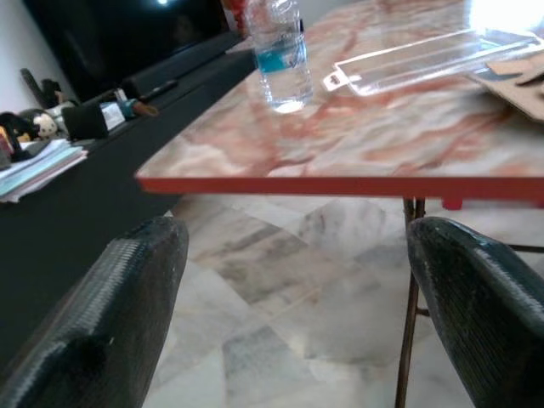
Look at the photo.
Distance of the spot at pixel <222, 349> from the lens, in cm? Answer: Looks like 90.0 cm.
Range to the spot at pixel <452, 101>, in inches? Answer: 10.3 in or so.
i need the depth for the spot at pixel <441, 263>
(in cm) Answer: 8.0 cm, roughly.
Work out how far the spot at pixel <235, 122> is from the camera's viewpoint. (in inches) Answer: It's roughly 14.4 in from the lens.
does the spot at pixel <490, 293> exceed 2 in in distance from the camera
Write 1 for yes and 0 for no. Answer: 1
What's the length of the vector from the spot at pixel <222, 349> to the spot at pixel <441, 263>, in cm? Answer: Around 92.2 cm, point to point.
